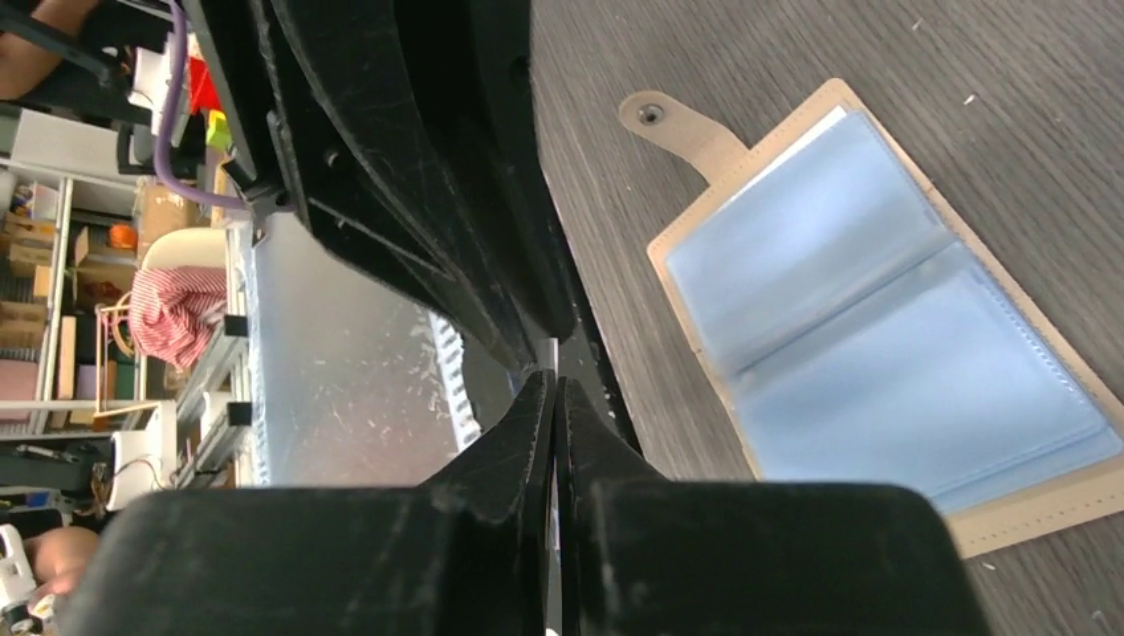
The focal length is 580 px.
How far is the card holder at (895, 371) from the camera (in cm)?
18.8
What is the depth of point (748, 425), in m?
0.22
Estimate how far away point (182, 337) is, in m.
1.53
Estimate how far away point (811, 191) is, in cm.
20.8
